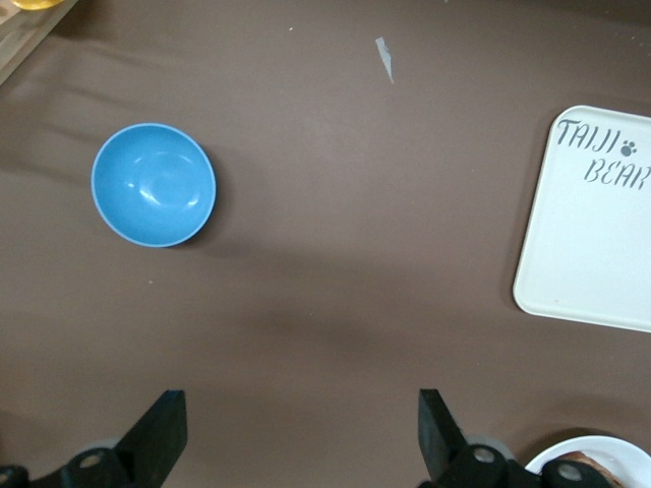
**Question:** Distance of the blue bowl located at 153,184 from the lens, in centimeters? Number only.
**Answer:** 46.7

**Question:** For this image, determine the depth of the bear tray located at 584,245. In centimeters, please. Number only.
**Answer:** 50.6

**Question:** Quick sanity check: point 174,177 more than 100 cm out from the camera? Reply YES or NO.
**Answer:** NO

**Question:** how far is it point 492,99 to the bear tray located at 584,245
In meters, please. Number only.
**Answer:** 0.223

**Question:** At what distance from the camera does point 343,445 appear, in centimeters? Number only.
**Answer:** 54.1

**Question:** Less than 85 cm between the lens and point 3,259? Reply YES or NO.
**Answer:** YES

